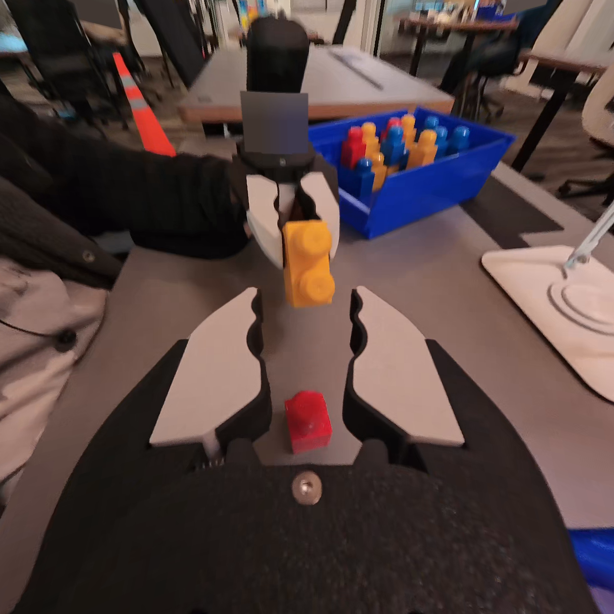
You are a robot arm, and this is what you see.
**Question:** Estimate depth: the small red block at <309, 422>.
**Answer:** 178 millimetres

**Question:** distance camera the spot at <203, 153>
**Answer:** 628 millimetres

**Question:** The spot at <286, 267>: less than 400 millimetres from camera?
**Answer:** yes

